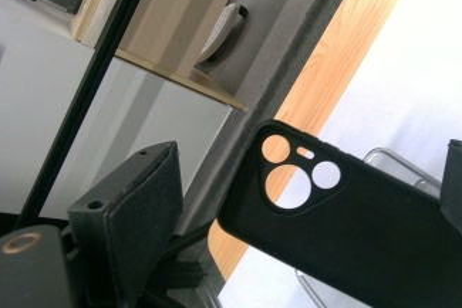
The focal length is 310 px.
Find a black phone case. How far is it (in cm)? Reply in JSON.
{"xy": [368, 236], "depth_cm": 18.8}
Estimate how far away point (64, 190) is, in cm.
118.5
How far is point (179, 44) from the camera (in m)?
1.21
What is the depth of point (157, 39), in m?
1.15
